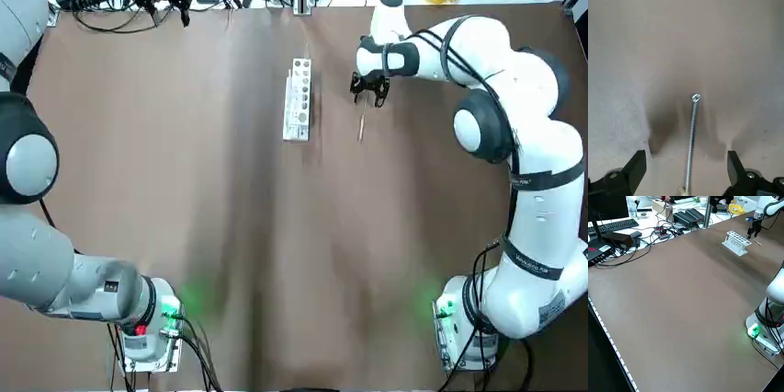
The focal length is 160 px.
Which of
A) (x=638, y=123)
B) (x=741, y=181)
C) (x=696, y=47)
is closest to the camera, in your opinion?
(x=741, y=181)

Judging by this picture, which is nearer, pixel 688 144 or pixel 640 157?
pixel 640 157

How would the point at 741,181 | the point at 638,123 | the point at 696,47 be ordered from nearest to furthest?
1. the point at 741,181
2. the point at 696,47
3. the point at 638,123

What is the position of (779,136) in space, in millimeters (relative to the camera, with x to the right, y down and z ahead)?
(88, 36, 143)

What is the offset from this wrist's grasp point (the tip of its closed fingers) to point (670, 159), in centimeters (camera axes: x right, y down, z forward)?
(-1.7, 0.6, 0.2)

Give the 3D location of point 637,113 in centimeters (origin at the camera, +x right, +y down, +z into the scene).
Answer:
(-4.4, 1.4, 14.9)

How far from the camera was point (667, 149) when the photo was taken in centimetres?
15.5

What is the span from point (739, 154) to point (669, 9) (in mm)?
143

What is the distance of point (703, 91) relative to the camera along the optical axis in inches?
5.47

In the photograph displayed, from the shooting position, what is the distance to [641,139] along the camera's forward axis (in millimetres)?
155

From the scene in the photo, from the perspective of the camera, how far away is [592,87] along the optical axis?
5.75 inches

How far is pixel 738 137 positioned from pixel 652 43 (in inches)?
4.46

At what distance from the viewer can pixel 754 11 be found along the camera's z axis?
0.12 m

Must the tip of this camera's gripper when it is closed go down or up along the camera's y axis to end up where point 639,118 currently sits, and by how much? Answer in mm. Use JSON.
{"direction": "up", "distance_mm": 37}

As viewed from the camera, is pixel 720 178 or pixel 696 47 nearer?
pixel 696 47

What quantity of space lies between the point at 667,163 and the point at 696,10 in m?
0.14

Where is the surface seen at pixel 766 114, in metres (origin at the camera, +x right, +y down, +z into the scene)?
(0.073, 0.015, 0.139)

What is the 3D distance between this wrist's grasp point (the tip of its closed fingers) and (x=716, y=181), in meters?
0.04

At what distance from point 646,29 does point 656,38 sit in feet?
0.04

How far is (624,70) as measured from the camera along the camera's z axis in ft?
0.46

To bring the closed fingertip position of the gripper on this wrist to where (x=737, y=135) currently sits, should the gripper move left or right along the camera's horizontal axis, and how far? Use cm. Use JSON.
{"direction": "right", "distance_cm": 4.7}

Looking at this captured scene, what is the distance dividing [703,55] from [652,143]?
9.5cm

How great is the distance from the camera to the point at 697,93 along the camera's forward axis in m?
0.14

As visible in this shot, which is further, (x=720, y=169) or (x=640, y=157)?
(x=720, y=169)

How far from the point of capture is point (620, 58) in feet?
0.45

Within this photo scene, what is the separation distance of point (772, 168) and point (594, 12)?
21.2cm

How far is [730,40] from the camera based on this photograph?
0.13 metres
